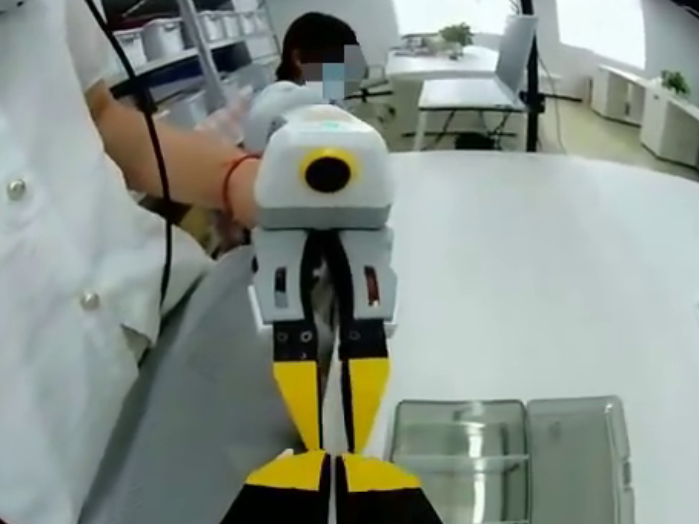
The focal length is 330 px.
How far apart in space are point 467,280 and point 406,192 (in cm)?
25.2

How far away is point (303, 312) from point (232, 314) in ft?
0.487

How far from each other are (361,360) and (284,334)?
40 mm

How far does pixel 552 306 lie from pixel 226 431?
1.306 feet

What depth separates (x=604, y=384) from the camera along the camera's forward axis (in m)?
0.260

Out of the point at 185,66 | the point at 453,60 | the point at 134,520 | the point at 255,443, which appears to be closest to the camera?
the point at 134,520

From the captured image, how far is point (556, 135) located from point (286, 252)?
11.038 feet

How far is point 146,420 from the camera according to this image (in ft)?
0.637

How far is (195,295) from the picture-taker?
0.864 ft

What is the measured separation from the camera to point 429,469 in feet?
0.807

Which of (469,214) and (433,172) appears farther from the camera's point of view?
(433,172)

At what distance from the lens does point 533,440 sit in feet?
0.723

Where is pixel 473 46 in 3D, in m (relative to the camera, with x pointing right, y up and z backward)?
(1.523, 2.686, -3.135)

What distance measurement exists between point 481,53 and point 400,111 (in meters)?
1.077

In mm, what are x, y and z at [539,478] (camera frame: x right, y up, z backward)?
(166, -174, -194)

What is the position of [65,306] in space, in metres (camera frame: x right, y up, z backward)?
(-0.161, -0.018, -0.132)

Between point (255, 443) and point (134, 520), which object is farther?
point (255, 443)

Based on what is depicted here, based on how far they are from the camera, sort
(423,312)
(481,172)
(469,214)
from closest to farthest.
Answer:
(423,312), (469,214), (481,172)

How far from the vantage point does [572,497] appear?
0.568 ft

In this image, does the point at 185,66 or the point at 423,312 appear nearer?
the point at 423,312

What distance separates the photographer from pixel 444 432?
0.889 ft

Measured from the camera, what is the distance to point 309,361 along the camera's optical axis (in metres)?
0.149

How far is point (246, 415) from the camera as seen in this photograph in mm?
266
